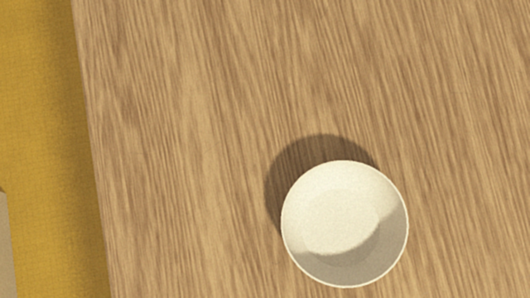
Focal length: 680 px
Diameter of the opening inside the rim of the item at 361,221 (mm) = 80
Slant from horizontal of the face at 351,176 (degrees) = 55
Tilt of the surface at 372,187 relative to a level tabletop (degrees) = 54
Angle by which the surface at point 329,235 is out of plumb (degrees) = 90
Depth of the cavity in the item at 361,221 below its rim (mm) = 26
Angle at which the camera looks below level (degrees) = 77
